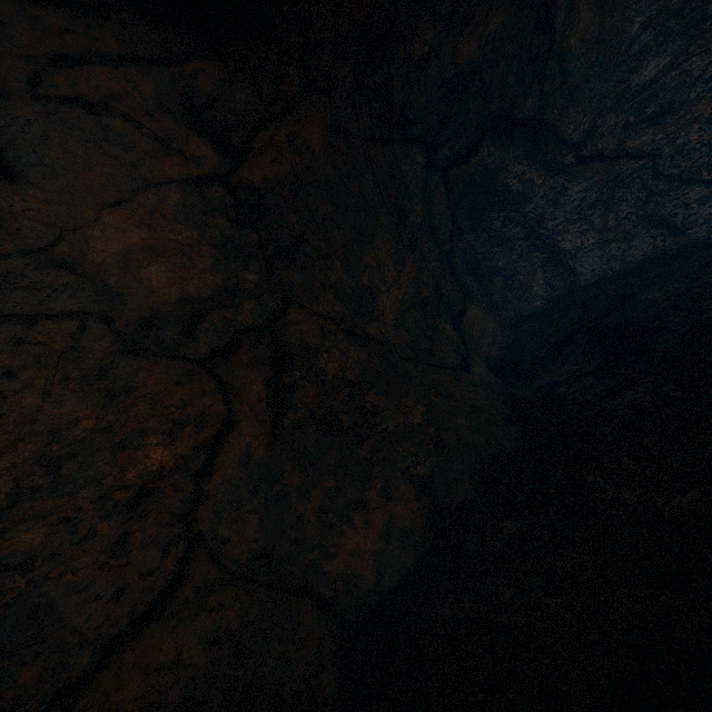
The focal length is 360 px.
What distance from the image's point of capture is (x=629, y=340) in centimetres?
411

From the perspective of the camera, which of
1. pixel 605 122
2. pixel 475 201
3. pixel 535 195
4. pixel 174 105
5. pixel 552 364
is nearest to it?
pixel 174 105

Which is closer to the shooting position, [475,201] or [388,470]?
[388,470]

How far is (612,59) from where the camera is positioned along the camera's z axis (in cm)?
528

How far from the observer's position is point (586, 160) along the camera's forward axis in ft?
19.5

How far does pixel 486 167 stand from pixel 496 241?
152cm

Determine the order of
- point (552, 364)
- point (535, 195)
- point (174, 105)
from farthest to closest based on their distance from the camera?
point (535, 195) > point (552, 364) > point (174, 105)

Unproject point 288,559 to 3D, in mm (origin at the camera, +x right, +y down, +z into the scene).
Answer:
(-505, 1524, 2672)

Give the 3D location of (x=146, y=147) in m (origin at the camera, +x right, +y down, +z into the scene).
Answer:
(-1.78, -1.77, 3.03)

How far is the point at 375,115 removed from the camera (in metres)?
4.79

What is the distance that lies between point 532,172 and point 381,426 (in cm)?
580

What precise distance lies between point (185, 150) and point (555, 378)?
186 inches

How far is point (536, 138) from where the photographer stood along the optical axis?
6191mm

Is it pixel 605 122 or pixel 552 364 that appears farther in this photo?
pixel 605 122

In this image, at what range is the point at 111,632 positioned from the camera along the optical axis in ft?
6.38

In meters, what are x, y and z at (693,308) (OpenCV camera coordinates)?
(3.61, -0.51, 3.80)

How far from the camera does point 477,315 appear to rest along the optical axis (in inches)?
261

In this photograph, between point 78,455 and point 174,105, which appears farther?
point 174,105

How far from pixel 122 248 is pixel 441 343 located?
4.15 metres

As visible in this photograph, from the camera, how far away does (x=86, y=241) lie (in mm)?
2713

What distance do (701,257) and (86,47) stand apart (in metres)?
7.31

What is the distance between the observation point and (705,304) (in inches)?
147

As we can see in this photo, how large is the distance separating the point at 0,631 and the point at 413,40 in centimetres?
629
